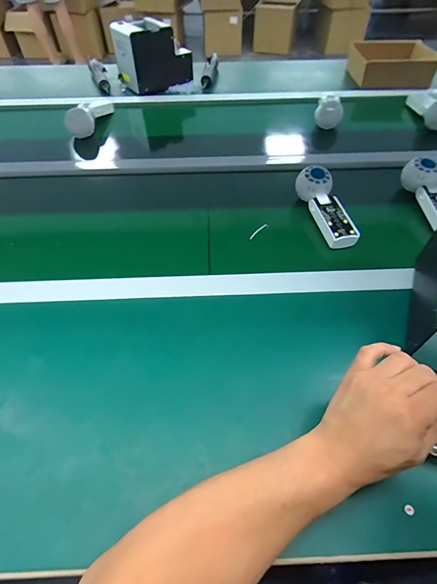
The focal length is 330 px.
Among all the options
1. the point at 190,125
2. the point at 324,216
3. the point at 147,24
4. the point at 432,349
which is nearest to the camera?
the point at 432,349

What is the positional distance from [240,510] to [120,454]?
5.92 inches

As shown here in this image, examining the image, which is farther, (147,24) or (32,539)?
(147,24)

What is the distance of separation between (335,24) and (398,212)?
7.003 feet

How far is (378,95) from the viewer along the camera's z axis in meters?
0.898

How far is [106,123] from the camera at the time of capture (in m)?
0.826

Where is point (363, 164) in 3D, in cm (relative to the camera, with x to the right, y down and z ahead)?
(32.6, -28.6, 73.4)

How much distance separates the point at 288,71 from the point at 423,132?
467 mm

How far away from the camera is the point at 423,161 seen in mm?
601

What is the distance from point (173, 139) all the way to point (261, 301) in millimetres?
769

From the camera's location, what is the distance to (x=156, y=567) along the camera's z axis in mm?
229

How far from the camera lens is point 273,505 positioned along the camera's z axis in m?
0.260

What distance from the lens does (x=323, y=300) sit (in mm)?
460

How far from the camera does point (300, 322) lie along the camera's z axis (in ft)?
1.448

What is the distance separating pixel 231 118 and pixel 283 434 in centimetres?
91.4

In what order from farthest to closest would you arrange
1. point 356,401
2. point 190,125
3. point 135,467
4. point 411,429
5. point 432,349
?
point 190,125 → point 432,349 → point 135,467 → point 356,401 → point 411,429

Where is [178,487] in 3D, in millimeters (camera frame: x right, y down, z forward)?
(-40, 198, 331)

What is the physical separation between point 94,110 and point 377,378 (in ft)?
2.678

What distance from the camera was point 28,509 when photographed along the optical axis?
1.033 ft

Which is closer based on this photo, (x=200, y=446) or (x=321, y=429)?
(x=321, y=429)

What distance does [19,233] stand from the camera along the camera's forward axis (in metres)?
0.811

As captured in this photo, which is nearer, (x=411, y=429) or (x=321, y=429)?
(x=411, y=429)

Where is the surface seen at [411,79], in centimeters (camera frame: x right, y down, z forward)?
(57.1, -62.7, 96.5)
